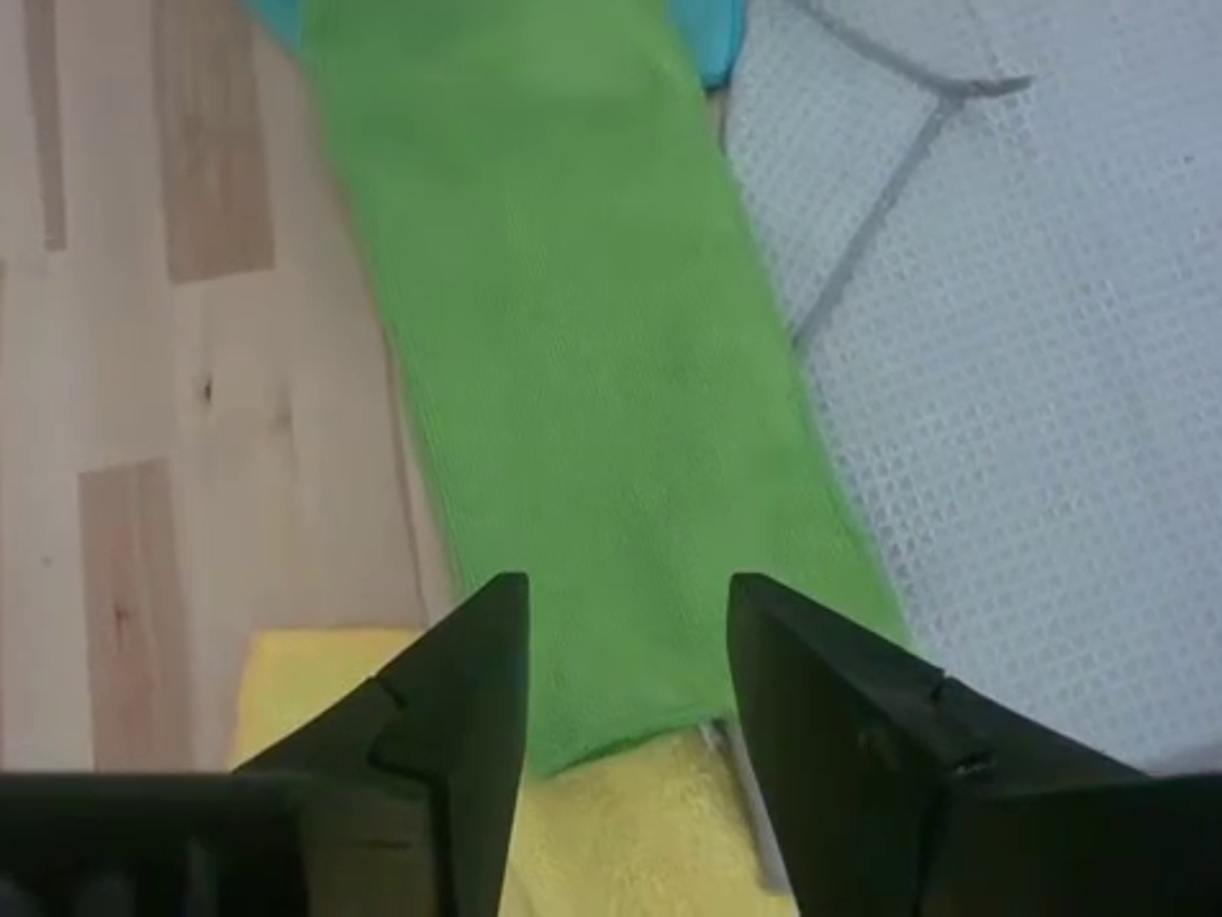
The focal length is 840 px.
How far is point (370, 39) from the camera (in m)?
0.353
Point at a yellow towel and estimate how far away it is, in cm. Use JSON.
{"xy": [630, 828], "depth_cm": 28.9}
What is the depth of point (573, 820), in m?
0.289
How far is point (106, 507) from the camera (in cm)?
33.2
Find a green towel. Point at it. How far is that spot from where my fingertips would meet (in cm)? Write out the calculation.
Where the fingertips would meet: at (631, 601), depth ≈ 10.9 cm
Green towel: at (630, 476), depth ≈ 29.8 cm
Forward = object depth - fingertip depth = 29.8 - 10.9 = 18.9 cm
Right of the fingertips ≈ 1.8 cm
Down from the fingertips ≈ -1.2 cm
Straight-line distance = √(forward² + right² + down²) = √(18.9² + 1.8² + (-1.2)²) = 19.0 cm
